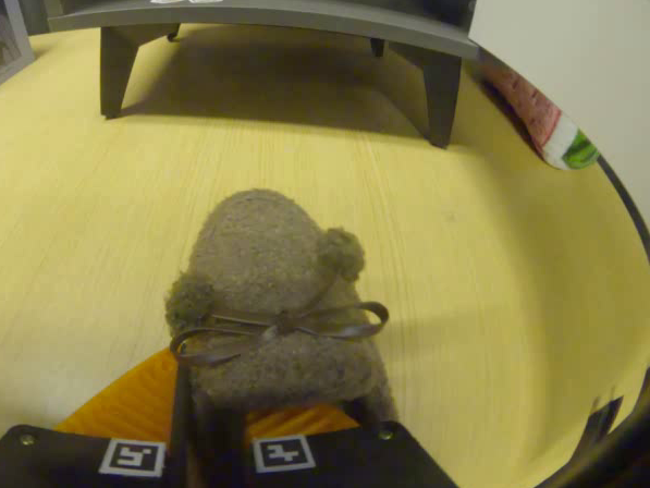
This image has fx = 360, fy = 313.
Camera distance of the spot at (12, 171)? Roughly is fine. Its depth is about 216 millimetres.
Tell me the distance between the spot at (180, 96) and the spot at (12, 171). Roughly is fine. Somewhere around 200 millimetres.
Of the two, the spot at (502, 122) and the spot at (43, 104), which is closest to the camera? The spot at (43, 104).
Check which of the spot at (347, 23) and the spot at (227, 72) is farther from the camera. The spot at (227, 72) is further.
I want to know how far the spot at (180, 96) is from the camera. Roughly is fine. It's about 328 millimetres away.
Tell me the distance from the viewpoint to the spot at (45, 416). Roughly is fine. Somewhere near 124 millimetres.
